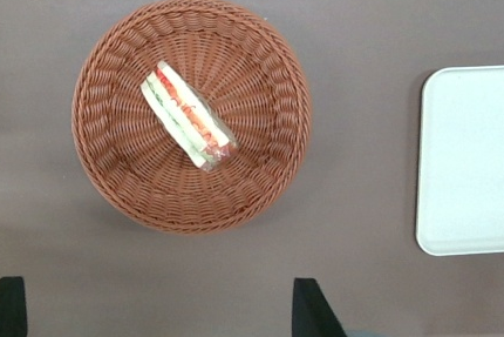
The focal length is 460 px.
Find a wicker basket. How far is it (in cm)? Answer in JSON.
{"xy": [113, 150], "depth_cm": 59.9}
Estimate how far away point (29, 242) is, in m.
0.640
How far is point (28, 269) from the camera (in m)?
0.647
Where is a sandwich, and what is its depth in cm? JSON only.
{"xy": [189, 114], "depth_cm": 51.2}
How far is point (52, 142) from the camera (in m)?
0.615
